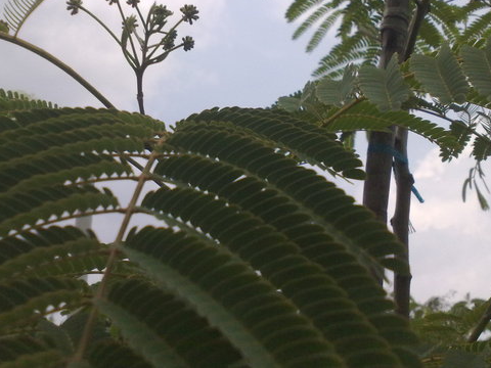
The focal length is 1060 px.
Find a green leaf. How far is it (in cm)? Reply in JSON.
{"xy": [441, 76], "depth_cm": 87.5}
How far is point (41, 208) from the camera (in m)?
0.662
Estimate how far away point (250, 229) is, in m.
0.652
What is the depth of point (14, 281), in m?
0.628
